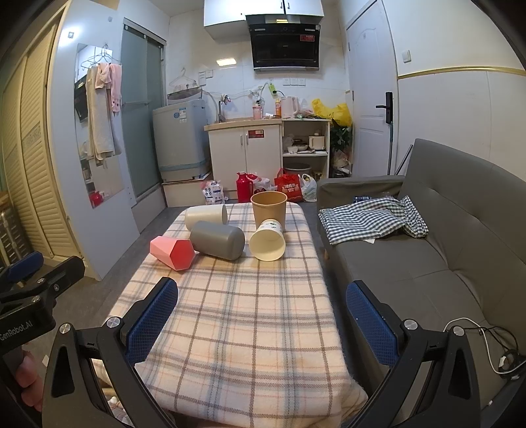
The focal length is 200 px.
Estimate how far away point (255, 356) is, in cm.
22.8
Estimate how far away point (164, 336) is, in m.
0.249
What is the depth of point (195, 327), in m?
0.271
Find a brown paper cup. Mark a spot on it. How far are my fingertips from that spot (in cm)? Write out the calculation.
Where the fingertips would meet: pixel (264, 277), depth ≈ 12.9 cm
Brown paper cup: pixel (269, 205), depth ≈ 44.9 cm
Ahead = object depth − fingertip depth = 44.9 − 12.9 = 32.0 cm
Right of the fingertips ≈ 1.2 cm
Down from the fingertips ≈ -7.0 cm
Total distance = √(ahead² + right² + down²) = √(32.0² + 1.2² + (-7.0)²) = 32.8 cm
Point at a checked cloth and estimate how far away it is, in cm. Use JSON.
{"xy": [373, 219], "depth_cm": 84.9}
